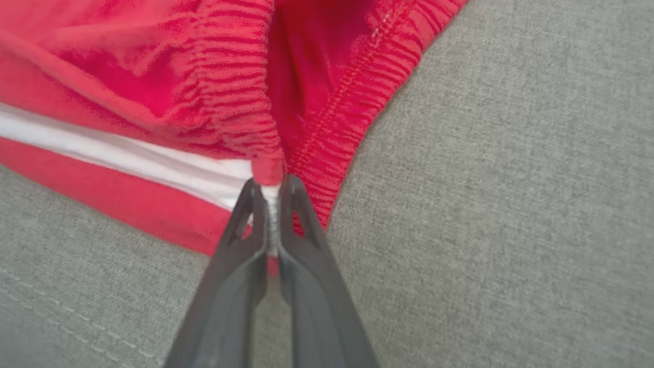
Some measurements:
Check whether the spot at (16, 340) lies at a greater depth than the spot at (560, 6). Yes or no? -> No.
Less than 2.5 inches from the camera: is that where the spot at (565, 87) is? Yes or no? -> No.
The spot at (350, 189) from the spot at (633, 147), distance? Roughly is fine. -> 3 inches.
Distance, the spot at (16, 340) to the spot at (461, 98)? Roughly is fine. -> 6 inches.
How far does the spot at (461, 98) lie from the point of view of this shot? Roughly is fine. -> 5 inches.
